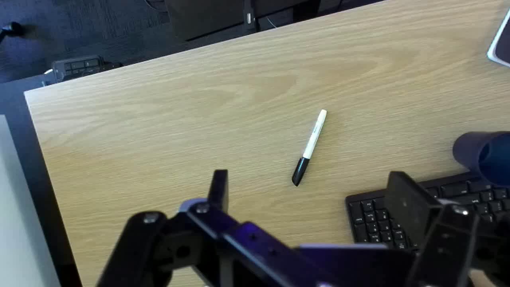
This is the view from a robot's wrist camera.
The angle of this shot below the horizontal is 78 degrees.
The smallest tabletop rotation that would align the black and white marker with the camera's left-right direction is 69 degrees.
